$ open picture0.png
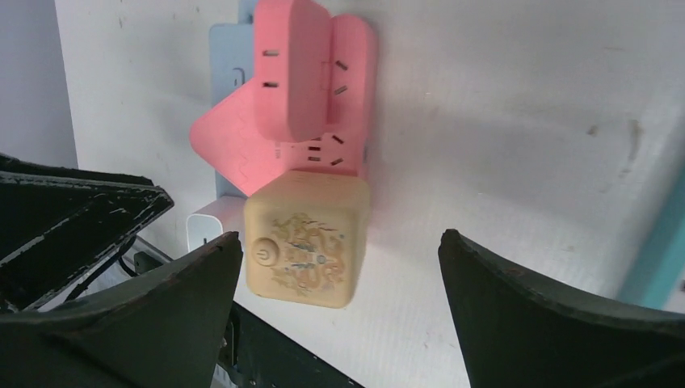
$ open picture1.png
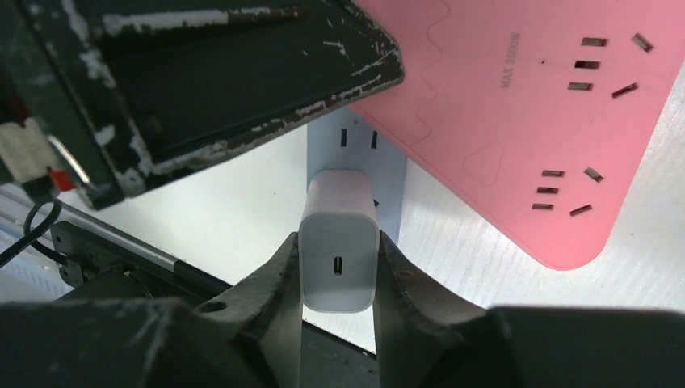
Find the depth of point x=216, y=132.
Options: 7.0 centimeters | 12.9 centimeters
7.0 centimeters
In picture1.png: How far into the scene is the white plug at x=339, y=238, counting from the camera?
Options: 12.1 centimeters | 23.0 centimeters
12.1 centimeters
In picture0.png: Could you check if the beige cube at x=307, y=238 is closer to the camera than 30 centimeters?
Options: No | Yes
Yes
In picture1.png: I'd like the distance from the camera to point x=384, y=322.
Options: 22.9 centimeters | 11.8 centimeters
11.8 centimeters
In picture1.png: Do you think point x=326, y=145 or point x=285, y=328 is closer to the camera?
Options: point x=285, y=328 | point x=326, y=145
point x=285, y=328
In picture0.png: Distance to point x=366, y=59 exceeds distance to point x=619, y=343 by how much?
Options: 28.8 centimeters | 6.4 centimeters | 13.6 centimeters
13.6 centimeters
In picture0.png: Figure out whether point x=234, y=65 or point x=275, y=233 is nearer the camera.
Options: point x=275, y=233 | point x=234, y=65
point x=275, y=233
